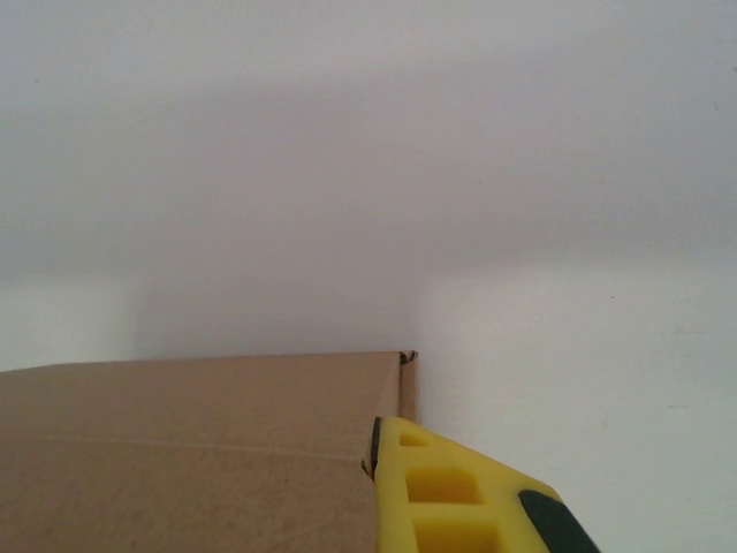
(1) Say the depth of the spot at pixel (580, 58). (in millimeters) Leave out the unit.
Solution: 226
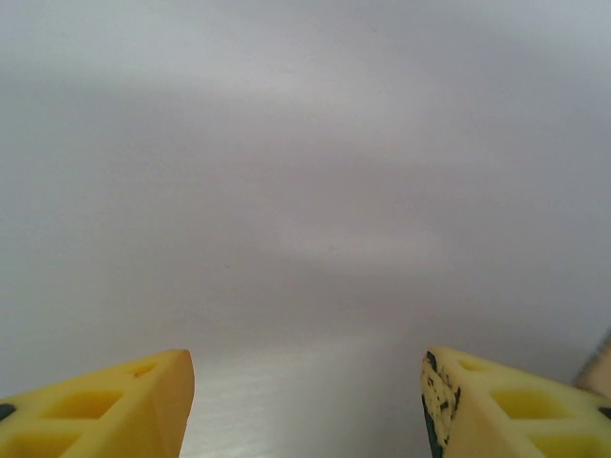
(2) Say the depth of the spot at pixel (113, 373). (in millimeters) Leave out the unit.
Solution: 78
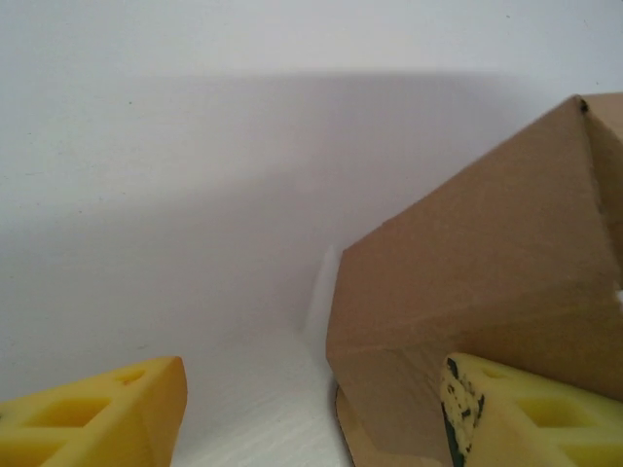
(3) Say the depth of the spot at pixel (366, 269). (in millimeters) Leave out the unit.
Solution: 142
